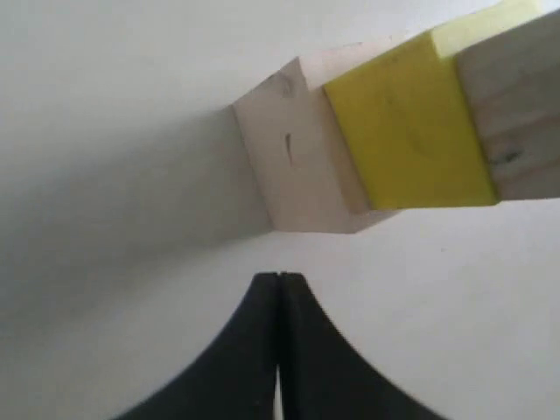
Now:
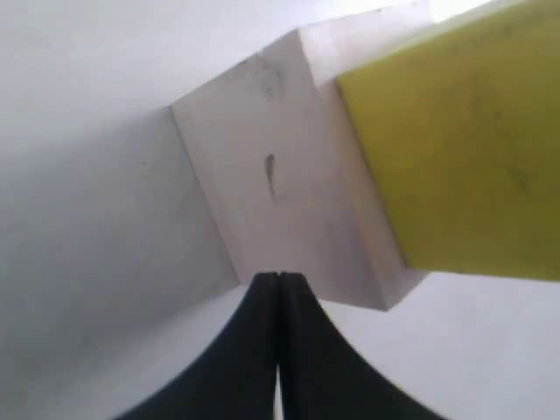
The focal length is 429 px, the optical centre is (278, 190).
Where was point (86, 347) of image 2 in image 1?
[173, 255]
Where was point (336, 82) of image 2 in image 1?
[323, 88]
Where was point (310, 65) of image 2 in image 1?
[305, 78]
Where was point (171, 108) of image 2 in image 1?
[232, 106]
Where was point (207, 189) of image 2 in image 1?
[254, 162]
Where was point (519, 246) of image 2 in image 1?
[420, 185]
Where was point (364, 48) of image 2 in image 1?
[345, 66]
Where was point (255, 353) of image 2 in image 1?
on the gripper
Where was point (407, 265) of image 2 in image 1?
[371, 205]
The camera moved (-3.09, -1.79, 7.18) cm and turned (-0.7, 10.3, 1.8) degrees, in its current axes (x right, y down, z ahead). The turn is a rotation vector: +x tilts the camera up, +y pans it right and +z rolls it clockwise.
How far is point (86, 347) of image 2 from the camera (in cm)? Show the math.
Match in image 1: (173, 255)
Lens distortion: small
Corrected for the turn = (173, 255) rotated by (0.7, -10.3, -1.8) degrees = (89, 258)
Shift in y = 258 - 347 = -89 px
Pixels from centre = 258 - 190 = 68 px
Depth = (focal length * move down - pixels from centre * move ahead) / shift = (429 * (-1.79) - 68 * 7.18) / (-89) = (-767.91 - 488.24) / (-89) = -1256.15 / (-89) = 14.1 cm
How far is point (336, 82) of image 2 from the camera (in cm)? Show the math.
Match in image 1: (323, 88)
Lens distortion: small
Corrected for the turn = (323, 88) rotated by (0.7, -10.3, -1.8) degrees = (242, 82)
Shift in x = 242 - 336 = -94 px
Pixels from centre = 242 - 278 = -36 px
Depth = (focal length * move right - pixels from centre * move ahead) / shift = (429 * (-3.09) - (-36) * 7.18) / (-94) = (-1325.61 - (-258.48)) / (-94) = -1067.13 / (-94) = 11.4 cm
